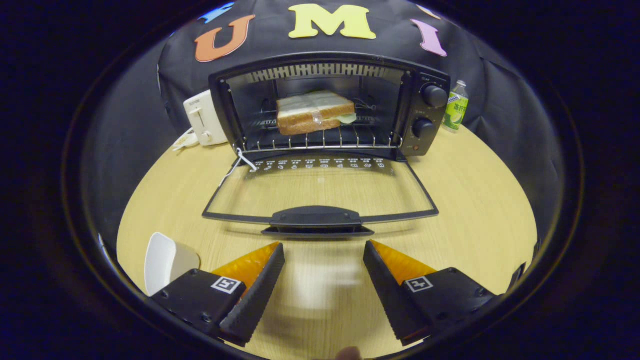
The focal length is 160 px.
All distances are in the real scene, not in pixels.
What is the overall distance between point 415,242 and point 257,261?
6.62 inches

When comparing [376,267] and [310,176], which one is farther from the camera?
[310,176]

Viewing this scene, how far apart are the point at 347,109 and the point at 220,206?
239 millimetres

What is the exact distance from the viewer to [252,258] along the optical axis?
10.7 centimetres

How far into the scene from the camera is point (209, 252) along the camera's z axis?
13.7 cm

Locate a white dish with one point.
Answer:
[163,259]

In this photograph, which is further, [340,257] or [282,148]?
[282,148]

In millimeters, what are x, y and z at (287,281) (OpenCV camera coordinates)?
(-36, 110, 124)

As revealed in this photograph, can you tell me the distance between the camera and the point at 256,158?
24.6 cm

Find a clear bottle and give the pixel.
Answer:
[456, 106]

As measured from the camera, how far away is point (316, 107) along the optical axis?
202 mm

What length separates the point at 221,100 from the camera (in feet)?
0.53

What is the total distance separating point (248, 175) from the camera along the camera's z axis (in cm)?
24.8

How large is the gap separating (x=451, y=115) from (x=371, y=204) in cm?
42.2

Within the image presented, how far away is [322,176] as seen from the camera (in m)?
0.24

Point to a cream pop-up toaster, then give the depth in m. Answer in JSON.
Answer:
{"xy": [203, 118], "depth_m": 0.249}

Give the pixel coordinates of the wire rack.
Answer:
(320, 140)

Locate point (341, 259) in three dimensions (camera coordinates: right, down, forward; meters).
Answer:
(0.017, 0.090, 0.145)

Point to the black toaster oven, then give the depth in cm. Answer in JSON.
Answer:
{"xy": [329, 107], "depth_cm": 19.8}

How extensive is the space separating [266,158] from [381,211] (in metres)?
0.20

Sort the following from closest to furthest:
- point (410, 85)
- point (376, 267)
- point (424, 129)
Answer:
point (376, 267), point (410, 85), point (424, 129)

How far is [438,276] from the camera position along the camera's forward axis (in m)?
0.06

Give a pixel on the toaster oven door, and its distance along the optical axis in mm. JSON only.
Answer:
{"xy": [320, 192], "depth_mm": 219}
